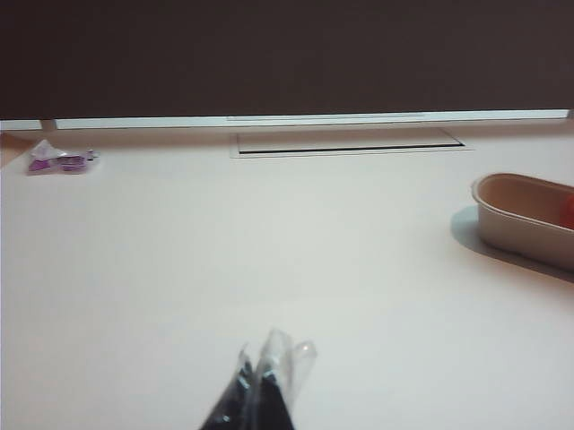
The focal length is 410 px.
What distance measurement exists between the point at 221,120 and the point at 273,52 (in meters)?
0.152

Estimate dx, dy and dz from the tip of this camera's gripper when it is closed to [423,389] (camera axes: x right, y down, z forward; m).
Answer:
(0.095, 0.077, 0.175)

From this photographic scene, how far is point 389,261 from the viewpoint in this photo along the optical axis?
0.393 m

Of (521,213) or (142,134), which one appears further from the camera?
(142,134)

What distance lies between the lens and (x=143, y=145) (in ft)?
2.127

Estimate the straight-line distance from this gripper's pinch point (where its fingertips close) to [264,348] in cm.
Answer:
21.0

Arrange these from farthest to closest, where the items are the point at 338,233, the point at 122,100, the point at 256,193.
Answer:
the point at 122,100
the point at 256,193
the point at 338,233

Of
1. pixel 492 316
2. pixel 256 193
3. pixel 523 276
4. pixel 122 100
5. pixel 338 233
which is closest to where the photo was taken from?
pixel 492 316

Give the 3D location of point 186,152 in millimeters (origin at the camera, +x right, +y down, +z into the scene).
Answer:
(-167, -97, 626)

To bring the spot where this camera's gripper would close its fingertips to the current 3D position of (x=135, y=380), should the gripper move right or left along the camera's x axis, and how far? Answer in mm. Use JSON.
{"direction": "left", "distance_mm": 95}

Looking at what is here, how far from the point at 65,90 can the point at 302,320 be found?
0.573m

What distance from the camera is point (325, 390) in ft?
0.878

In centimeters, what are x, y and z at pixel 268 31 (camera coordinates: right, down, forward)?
(-4.1, -29.1, 64.5)

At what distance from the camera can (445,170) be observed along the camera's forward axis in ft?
1.936

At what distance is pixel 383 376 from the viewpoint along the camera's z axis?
277 millimetres

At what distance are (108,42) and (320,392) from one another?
599 millimetres

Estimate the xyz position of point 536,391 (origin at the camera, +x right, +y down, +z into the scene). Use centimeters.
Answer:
(16.1, 11.7, 27.1)

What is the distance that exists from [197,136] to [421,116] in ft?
1.385

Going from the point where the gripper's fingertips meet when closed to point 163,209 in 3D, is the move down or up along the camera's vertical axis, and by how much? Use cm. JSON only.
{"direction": "up", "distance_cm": 4.6}

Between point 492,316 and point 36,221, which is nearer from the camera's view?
point 492,316

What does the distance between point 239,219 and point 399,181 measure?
0.765 feet

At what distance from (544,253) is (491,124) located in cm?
47.8

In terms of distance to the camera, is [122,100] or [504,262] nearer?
[504,262]

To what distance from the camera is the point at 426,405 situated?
26.0cm

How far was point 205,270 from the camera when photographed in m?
0.373

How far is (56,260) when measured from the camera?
15.00 inches

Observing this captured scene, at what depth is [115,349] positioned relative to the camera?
0.957ft
